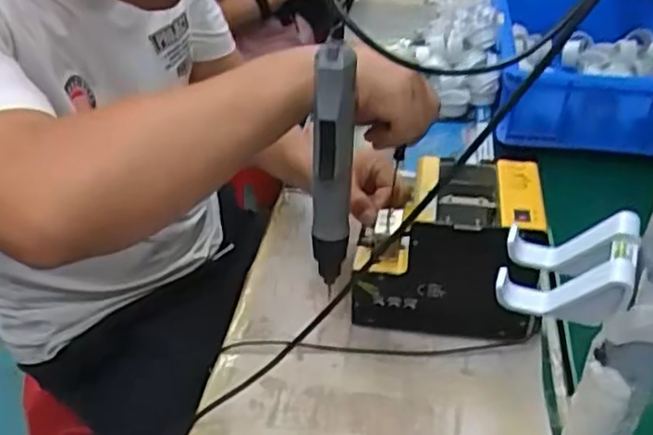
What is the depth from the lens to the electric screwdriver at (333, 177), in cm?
54.5
